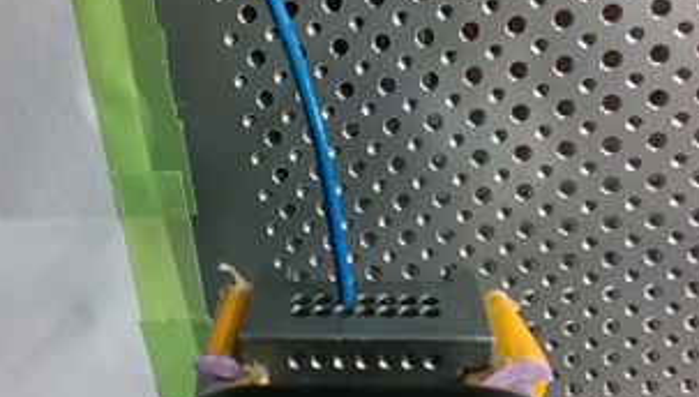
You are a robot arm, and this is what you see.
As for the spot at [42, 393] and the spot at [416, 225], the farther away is the spot at [42, 393].
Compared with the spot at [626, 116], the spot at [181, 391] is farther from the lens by 4.1 in.
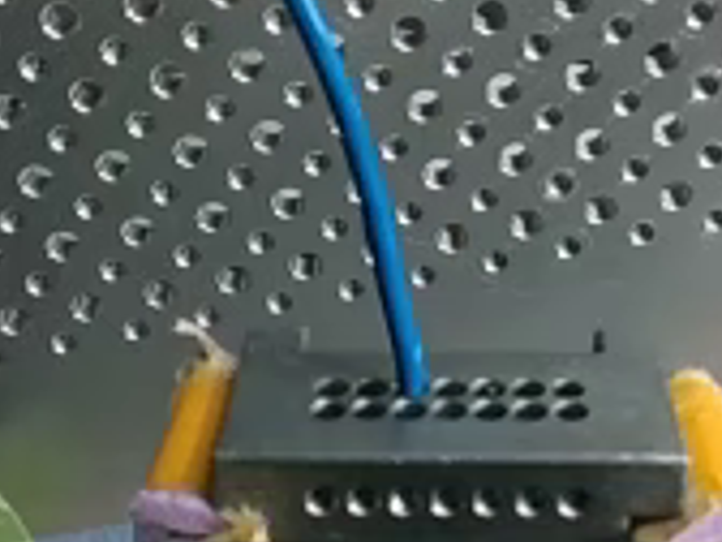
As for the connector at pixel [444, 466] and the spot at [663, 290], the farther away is the spot at [663, 290].
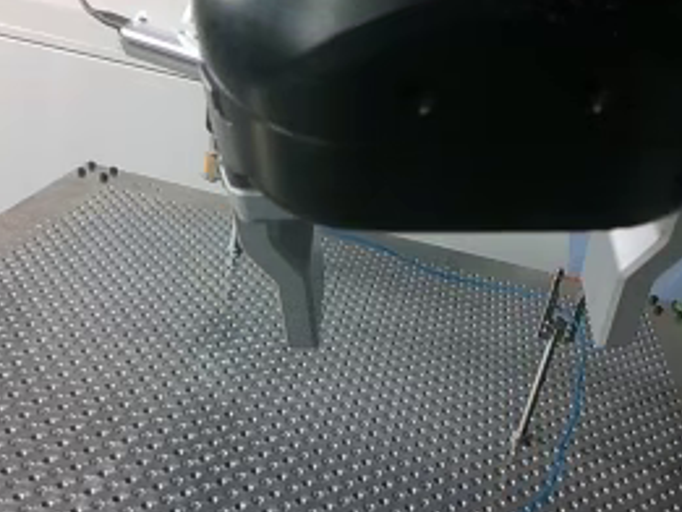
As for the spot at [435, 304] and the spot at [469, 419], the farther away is the spot at [435, 304].
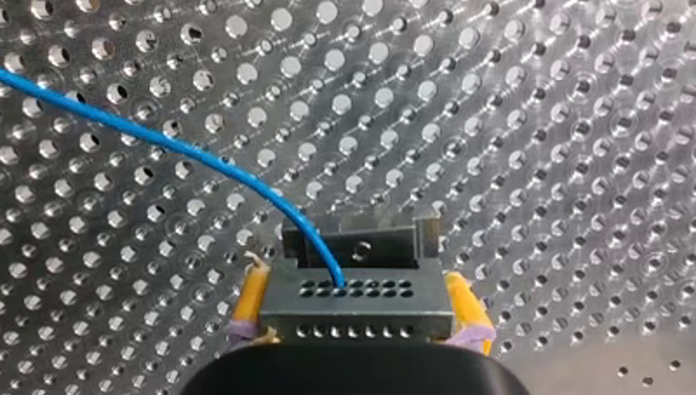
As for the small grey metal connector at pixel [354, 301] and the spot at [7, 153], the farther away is the spot at [7, 153].
